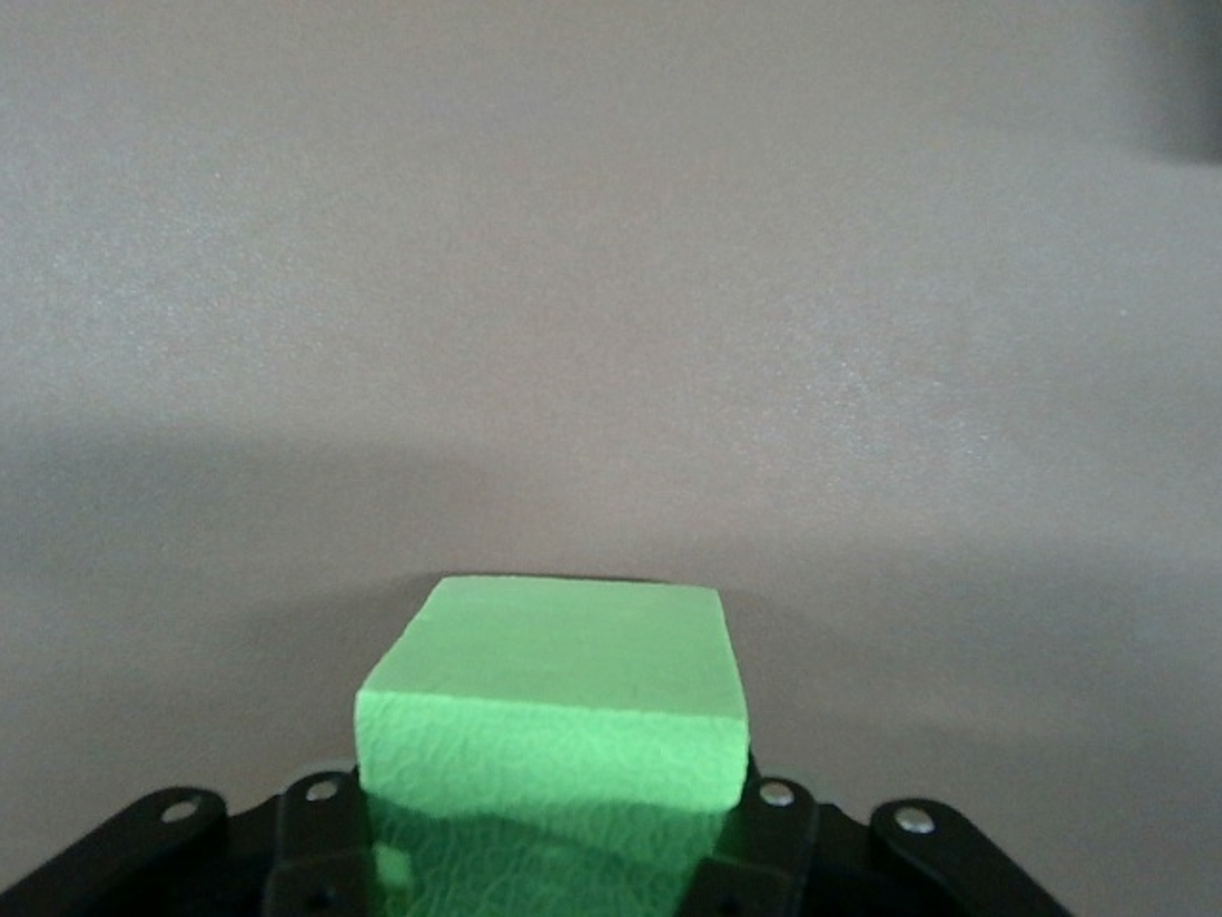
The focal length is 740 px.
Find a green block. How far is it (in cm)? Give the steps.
Location: (554, 725)
Edges: (358, 746), (747, 746)
Apparent size = 747 − 358 = 389 px
True size ≈ 5.8 cm
Distance = focal length × true size / apparent size = 740 × 5.8 / 389 = 11.0 cm
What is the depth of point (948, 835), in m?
0.103
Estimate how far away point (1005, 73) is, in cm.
17.7
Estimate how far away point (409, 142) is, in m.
0.168
